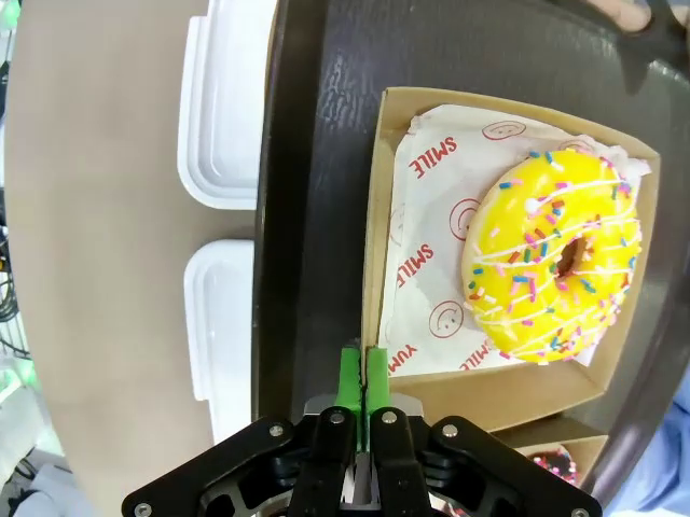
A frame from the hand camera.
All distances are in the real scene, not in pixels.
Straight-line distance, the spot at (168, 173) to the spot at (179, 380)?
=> ~241 mm.
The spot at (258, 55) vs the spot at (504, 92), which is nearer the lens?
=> The spot at (504, 92).
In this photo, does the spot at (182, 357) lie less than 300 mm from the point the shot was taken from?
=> No.
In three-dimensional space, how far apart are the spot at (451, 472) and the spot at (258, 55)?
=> ~353 mm.
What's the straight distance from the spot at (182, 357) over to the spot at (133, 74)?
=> ~313 mm.
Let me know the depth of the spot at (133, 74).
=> ~317 mm.
